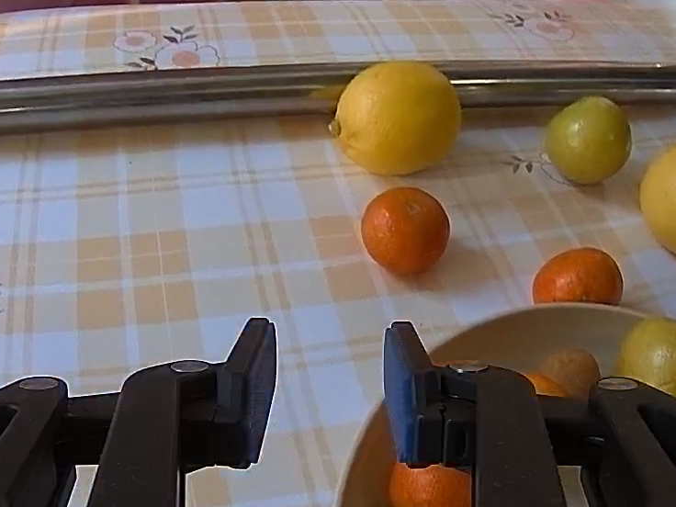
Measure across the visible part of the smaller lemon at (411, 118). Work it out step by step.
Physical size ≈ 6.2 cm
Edges: (333, 118), (460, 118)
Apparent size = 460 - 333 = 127 px
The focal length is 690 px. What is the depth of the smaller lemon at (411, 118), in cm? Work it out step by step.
Distance = focal length · physical size / apparent size = 690 · 6.2 / 127 = 33.7 cm
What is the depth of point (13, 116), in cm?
32.5
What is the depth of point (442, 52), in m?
0.447
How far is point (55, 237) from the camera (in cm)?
29.0
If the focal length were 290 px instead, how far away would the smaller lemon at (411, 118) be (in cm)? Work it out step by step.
Distance = focal length · physical size / apparent size = 290 · 6.2 / 127 = 14.2 cm
